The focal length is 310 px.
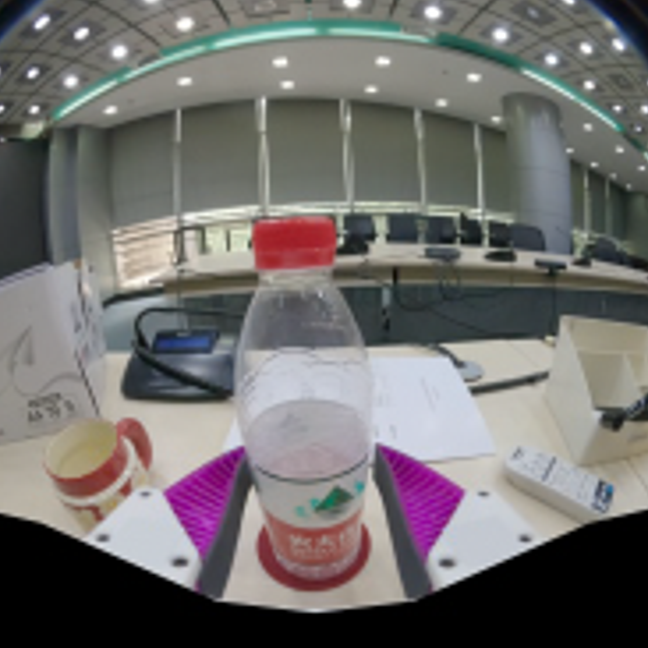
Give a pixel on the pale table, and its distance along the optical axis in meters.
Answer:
(515, 416), 0.327 meters

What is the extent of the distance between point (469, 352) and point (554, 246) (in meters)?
4.096

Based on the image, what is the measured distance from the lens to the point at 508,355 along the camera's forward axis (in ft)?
1.602

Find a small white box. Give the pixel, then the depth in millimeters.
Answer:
[557, 479], 191 millimeters

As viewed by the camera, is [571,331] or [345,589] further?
[571,331]

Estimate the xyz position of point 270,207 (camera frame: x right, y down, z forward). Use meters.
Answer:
(-0.839, -1.869, 4.648)

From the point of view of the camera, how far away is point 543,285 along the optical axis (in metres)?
1.495

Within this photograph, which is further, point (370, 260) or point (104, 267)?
point (104, 267)

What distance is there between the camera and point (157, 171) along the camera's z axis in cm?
406.2

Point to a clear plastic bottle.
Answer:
(306, 416)

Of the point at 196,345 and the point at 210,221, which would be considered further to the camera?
the point at 210,221

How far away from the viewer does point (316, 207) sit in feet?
15.703

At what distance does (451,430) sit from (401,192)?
210.40 inches

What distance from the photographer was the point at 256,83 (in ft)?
10.803

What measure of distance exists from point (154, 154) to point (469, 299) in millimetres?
5038

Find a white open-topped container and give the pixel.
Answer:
(614, 370)

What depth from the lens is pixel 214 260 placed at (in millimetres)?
1912

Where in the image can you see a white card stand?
(15, 352)

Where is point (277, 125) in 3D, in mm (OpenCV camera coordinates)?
(-719, -3193, 4187)

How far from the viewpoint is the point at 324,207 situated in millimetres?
4808

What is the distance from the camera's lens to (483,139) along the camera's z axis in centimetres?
471.3

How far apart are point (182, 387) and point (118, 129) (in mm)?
5766
